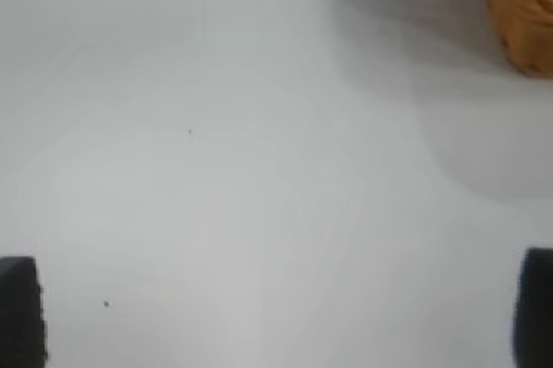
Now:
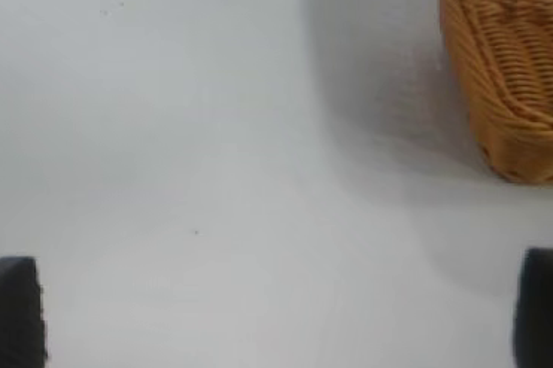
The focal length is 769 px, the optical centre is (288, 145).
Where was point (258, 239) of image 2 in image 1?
[256, 136]
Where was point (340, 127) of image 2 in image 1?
[346, 10]
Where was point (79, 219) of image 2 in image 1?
[64, 113]
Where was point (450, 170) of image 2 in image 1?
[465, 61]
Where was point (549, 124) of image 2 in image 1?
out of view
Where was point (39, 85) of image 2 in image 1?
out of view
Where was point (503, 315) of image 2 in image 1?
[512, 219]
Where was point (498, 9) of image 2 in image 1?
out of view
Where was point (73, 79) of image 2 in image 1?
out of view
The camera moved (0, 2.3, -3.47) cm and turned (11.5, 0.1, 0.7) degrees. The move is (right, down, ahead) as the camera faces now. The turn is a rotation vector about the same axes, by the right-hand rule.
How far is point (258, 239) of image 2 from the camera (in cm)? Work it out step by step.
Match in image 1: (256, 136)
Lens distortion: small
Without the rotation = (256, 136) rotated by (-11.5, -0.1, -0.7) degrees = (255, 293)
Disparity in y = 293 - 239 = 54 px
Pixels from centre = 293 - 145 = 148 px
Depth = (focal length · move down - pixels from centre · move ahead) / disparity = (769 · 2.3 - 148 · (-3.47)) / 54 = (1768.7 - (-513.56)) / 54 = 2282.26 / 54 = 42.3 cm
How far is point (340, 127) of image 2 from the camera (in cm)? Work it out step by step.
Match in image 1: (346, 10)
Lens distortion: small
Without the rotation = (346, 10) rotated by (-11.5, -0.1, -0.7) degrees = (343, 165)
Disparity in y = 165 - 127 = 38 px
Pixels from centre = 165 - 145 = 20 px
Depth = (focal length · move down - pixels from centre · move ahead) / disparity = (769 · 2.3 - 20 · (-3.47)) / 38 = (1768.7 - (-69.4)) / 38 = 1838.1 / 38 = 48.4 cm
